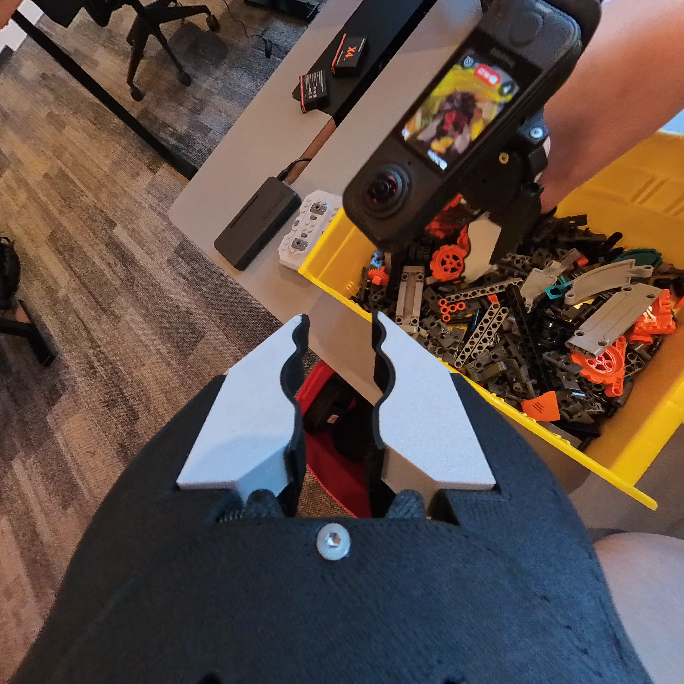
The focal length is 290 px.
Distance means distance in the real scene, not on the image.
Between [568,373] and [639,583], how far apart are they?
0.148 metres

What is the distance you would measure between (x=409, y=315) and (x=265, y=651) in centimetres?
28.2

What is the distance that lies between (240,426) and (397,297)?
0.853ft

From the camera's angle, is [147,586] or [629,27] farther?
[629,27]

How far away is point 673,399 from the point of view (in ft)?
0.661

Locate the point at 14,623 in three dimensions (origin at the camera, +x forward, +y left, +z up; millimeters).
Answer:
(1304, 1486, -1281)

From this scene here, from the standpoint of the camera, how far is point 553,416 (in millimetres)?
239

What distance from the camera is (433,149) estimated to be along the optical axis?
13.0 centimetres

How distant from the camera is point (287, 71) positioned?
1.502 feet

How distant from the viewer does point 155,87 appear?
1.817 meters

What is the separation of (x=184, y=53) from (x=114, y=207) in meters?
1.066

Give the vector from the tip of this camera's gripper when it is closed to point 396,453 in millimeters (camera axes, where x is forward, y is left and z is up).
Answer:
(-84, -14, -41)

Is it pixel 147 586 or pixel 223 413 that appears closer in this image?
pixel 147 586

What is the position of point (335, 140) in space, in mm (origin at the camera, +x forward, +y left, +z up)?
(401, 9, 281)

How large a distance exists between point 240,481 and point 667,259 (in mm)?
372

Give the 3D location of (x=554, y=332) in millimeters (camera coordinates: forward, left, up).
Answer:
(243, -179, 8)

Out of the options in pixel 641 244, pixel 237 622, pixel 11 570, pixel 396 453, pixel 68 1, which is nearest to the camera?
pixel 237 622

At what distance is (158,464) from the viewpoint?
6.7cm

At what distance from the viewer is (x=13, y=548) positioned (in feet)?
4.600

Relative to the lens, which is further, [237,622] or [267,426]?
[267,426]

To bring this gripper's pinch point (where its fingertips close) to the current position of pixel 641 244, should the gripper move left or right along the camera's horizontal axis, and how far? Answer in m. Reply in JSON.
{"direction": "right", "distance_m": 0.265}

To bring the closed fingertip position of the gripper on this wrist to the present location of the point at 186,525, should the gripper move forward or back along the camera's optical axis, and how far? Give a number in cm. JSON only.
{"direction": "back", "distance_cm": 9.7}

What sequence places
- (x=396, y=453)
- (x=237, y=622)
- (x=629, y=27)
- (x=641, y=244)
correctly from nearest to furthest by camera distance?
(x=237, y=622) < (x=396, y=453) < (x=629, y=27) < (x=641, y=244)

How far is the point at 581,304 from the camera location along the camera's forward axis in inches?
10.31

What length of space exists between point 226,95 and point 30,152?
5.831ft

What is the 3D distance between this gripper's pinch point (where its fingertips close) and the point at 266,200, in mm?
314

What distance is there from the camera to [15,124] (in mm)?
2321
